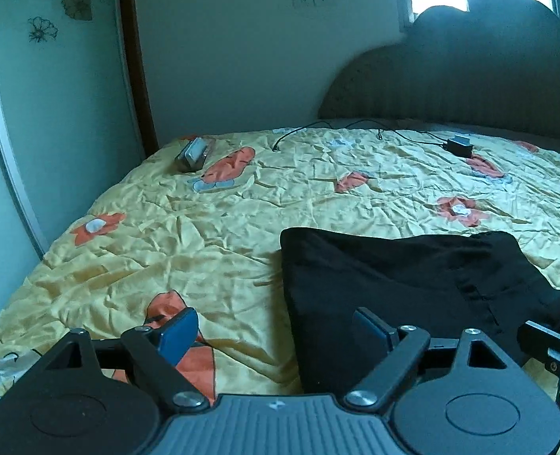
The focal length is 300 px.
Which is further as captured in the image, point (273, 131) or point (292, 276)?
point (273, 131)

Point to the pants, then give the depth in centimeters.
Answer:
(405, 282), 26.5 centimeters

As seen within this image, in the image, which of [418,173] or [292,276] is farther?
[418,173]

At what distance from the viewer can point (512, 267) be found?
239 millimetres

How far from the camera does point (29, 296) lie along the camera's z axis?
0.907 ft

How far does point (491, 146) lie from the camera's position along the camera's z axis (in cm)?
68.5

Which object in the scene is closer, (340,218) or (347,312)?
(347,312)

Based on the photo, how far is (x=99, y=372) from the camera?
6.0 cm

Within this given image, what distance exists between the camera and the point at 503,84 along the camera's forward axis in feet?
3.162

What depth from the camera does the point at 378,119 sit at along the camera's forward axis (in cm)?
113.0

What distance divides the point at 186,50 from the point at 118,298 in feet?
3.761

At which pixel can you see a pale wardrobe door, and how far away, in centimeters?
[53,108], 62.9 centimeters

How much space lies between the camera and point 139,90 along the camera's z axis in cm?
109.8

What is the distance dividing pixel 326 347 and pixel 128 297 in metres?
0.213

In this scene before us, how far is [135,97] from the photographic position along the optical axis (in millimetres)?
1107

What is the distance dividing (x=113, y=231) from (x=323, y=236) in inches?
12.25

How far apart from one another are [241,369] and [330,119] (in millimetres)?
1123

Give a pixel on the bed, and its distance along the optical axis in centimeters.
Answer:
[215,231], 39.4 centimeters

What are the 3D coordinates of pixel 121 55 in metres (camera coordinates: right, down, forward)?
(-0.665, -0.737, 0.966)

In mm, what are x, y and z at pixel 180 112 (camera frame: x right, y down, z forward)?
(-434, -512, 1190)
